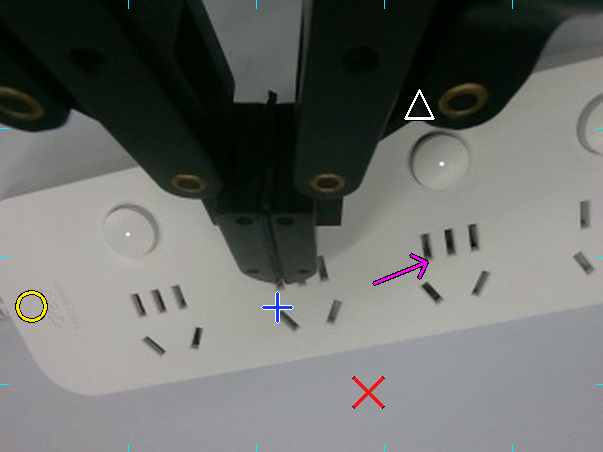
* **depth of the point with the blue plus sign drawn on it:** 12.0 centimetres
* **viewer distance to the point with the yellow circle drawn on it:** 12.3 centimetres
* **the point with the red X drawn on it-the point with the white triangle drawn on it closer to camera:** the point with the white triangle drawn on it
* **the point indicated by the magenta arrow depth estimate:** 11.3 centimetres
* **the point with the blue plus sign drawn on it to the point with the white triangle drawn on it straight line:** 7.6 centimetres
